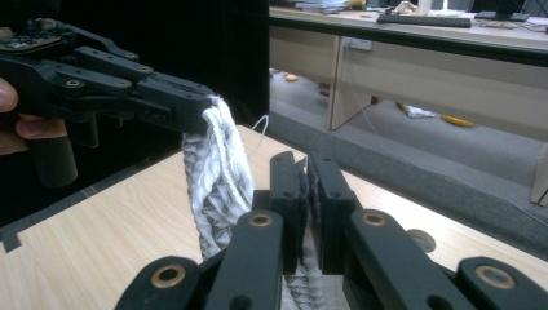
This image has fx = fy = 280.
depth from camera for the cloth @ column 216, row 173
about 11.1 centimeters

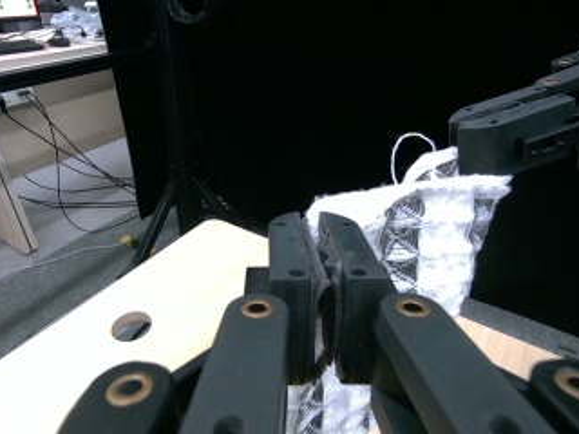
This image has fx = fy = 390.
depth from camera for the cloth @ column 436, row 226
about 13.4 centimeters

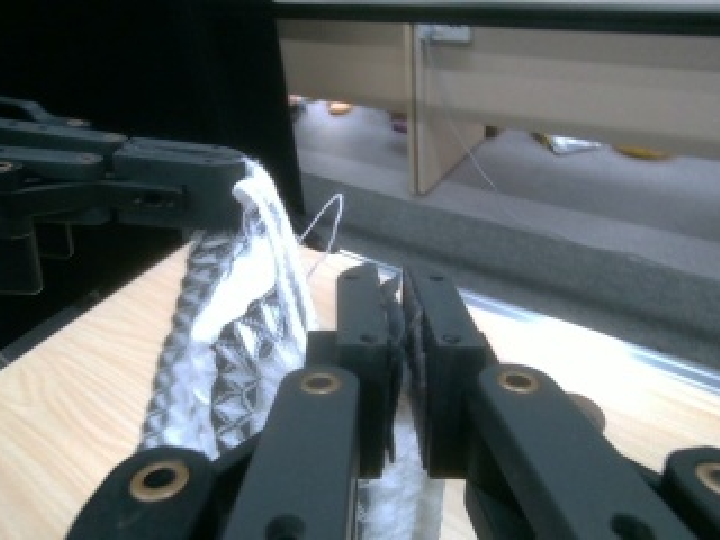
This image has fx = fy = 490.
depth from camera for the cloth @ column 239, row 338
about 9.9 centimeters

